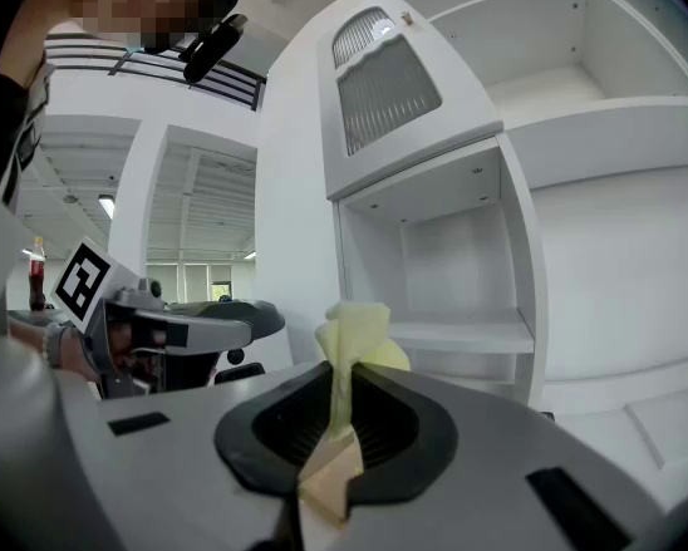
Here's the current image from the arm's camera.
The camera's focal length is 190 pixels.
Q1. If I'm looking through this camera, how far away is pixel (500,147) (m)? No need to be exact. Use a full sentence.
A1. The photo places pixel (500,147) at a depth of 0.16 m.

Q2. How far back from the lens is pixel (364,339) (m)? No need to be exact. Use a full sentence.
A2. From the look of it, pixel (364,339) is 0.10 m from the camera.

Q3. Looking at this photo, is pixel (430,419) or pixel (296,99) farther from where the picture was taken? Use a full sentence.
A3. Between pixel (430,419) and pixel (296,99), the more distant from the lens is pixel (296,99).

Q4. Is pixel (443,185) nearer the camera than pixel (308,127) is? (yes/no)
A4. yes

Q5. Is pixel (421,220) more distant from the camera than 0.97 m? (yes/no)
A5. no

